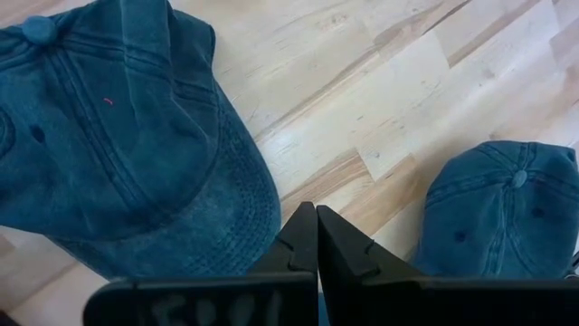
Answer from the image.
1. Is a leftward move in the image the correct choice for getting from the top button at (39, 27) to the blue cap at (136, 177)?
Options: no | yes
no
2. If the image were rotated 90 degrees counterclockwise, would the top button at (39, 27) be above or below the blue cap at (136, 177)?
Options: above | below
below
